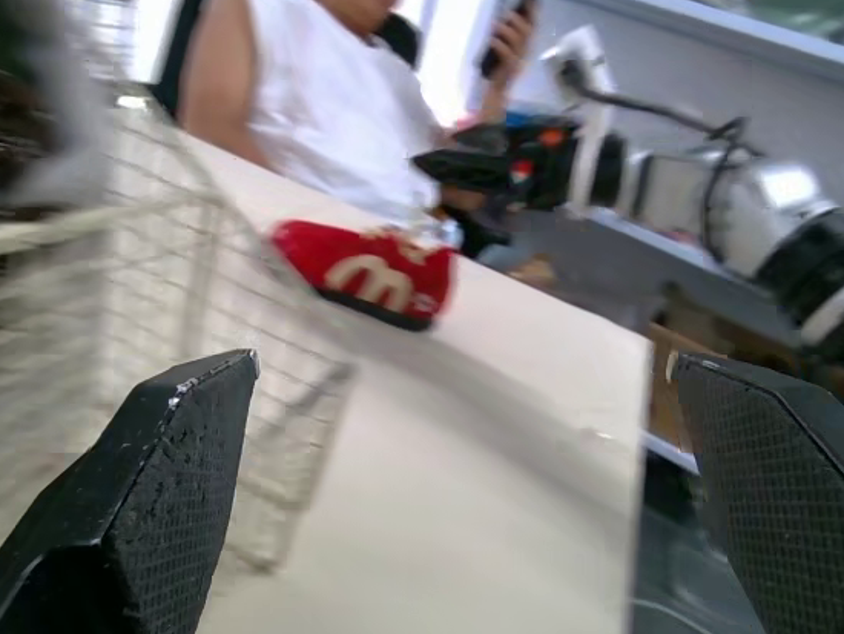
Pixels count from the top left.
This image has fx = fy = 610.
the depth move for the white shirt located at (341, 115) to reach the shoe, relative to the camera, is closer
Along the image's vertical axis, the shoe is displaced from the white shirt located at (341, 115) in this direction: down.
